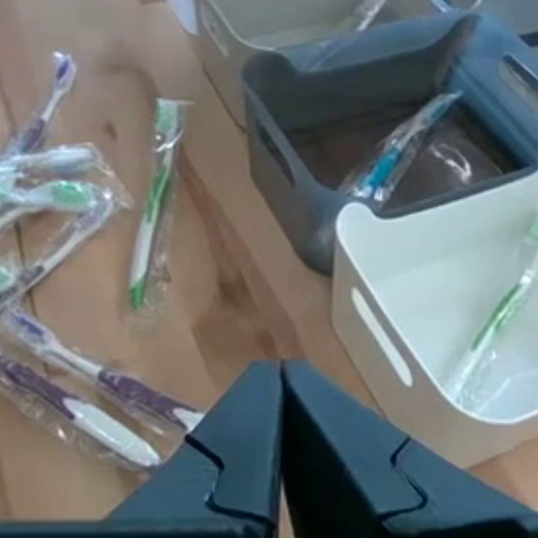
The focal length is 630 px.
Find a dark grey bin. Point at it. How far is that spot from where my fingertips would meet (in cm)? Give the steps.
Where the fingertips would meet: pixel (291, 391), depth ≈ 10.9 cm
Dark grey bin: pixel (322, 114), depth ≈ 47.5 cm
Ahead = object depth − fingertip depth = 47.5 − 10.9 = 36.6 cm
Right of the fingertips ≈ 5.9 cm
Down from the fingertips ≈ -14.6 cm
Straight-line distance = √(ahead² + right² + down²) = √(36.6² + 5.9² + (-14.6)²) = 39.8 cm
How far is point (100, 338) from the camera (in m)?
0.375
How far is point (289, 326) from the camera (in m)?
0.385
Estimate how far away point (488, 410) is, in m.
0.349
